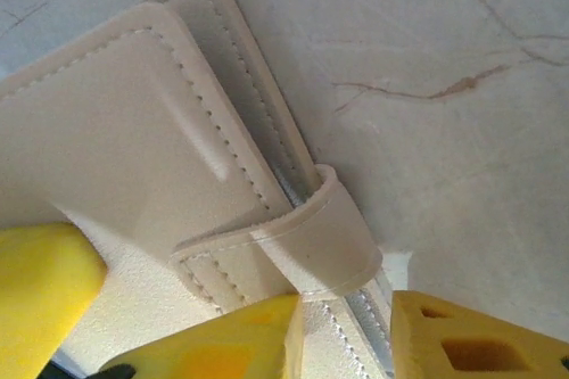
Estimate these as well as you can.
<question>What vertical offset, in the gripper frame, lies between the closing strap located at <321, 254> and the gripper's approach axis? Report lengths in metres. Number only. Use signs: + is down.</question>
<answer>-0.018</answer>
